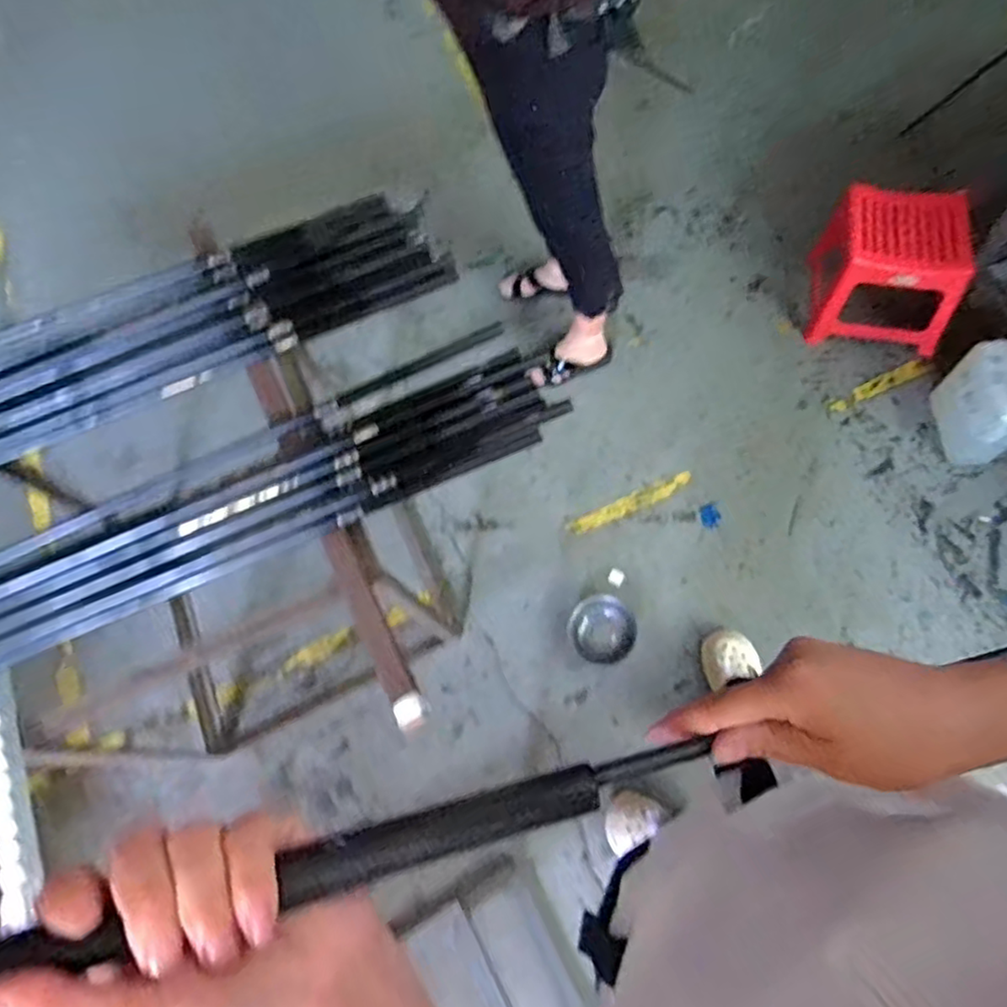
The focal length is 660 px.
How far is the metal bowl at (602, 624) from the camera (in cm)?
138.9
